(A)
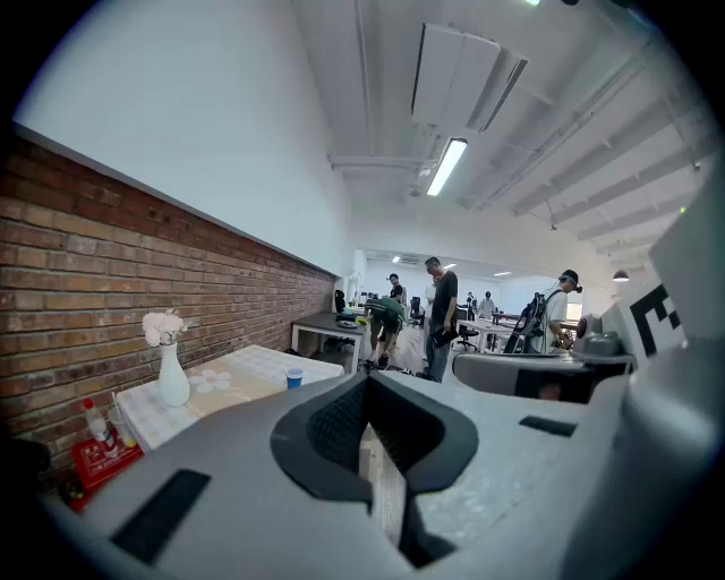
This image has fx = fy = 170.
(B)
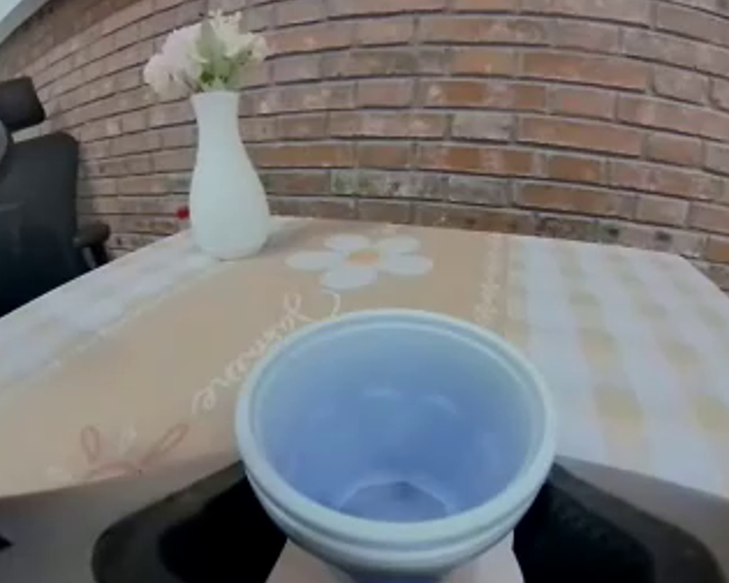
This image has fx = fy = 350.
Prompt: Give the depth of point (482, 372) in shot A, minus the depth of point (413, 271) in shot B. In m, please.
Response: -0.28 meters

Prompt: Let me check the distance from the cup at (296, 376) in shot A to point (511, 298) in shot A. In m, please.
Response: 6.28 meters

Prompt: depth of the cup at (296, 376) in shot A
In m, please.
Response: 0.58 meters

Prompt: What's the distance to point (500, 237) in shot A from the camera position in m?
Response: 3.39 meters

